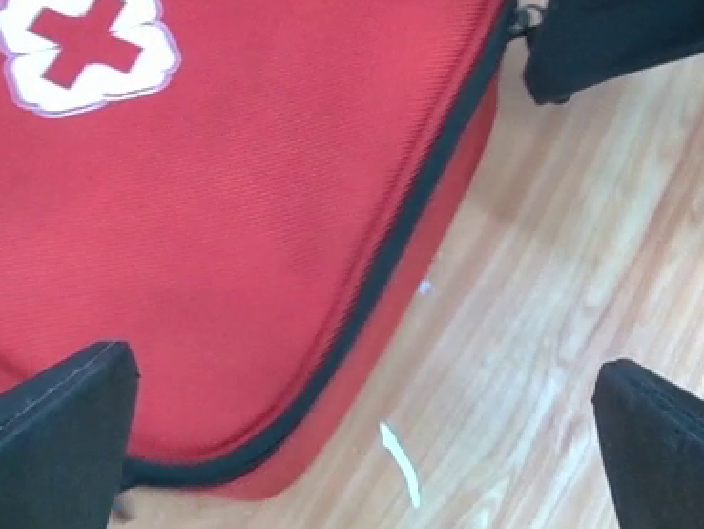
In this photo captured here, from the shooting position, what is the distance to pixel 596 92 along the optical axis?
0.362 metres

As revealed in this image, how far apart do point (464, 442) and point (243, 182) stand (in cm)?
13.7

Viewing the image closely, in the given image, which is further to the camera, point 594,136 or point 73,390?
point 594,136

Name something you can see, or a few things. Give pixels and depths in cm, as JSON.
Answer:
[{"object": "red medicine kit", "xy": [113, 165], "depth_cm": 26.4}]

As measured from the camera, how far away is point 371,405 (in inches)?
12.87

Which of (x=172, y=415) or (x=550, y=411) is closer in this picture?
(x=172, y=415)

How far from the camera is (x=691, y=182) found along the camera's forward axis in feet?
1.133

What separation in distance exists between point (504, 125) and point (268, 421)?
18.8 centimetres

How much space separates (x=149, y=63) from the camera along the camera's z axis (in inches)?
10.75

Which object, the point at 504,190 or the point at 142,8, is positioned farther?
the point at 504,190

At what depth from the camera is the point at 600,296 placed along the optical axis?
33.4 centimetres

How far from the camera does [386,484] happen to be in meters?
0.317

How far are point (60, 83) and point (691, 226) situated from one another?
0.251m

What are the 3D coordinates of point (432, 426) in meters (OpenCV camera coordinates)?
(0.031, 0.064, 0.323)

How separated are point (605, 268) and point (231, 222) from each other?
164 mm

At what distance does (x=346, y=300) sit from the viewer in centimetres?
24.3

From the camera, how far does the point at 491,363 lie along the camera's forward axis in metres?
0.328

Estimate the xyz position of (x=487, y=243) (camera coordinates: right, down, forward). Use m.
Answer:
(0.057, -0.009, 0.344)
